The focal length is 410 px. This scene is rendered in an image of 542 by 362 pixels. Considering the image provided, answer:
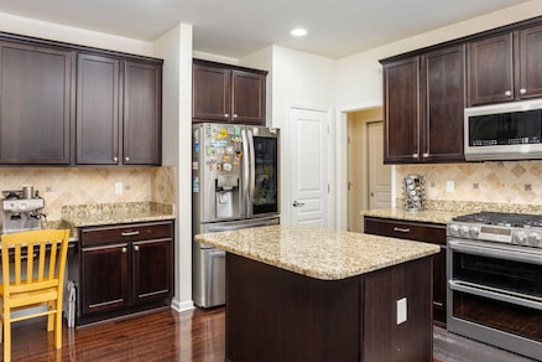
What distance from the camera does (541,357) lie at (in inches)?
113

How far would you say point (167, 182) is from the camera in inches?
168

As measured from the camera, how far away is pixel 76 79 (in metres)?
3.77

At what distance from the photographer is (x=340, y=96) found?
205 inches

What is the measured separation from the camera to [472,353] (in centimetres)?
305

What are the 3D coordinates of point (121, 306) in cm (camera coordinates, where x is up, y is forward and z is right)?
(-114, 381, -135)

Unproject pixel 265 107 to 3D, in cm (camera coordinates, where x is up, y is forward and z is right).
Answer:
(86, 474, -6)

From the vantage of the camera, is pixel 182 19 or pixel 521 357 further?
pixel 182 19

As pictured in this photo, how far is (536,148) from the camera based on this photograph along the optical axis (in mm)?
3078

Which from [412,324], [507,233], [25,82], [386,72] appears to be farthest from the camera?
[386,72]

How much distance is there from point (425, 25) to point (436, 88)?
711 millimetres

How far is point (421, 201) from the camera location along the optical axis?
14.0 ft

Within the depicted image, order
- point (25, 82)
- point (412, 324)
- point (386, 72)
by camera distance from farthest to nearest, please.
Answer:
point (386, 72) > point (25, 82) > point (412, 324)

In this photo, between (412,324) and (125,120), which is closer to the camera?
(412,324)

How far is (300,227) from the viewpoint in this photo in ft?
9.94

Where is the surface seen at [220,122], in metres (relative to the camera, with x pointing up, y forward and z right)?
(0.64, 4.42, -0.54)

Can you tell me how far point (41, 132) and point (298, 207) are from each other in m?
2.80

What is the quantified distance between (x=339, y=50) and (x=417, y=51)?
116 centimetres

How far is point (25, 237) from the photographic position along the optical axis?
3.09 meters

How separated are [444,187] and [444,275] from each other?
1066 mm

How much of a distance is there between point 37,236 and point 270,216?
7.17 feet

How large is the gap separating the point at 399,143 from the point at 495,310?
176 centimetres
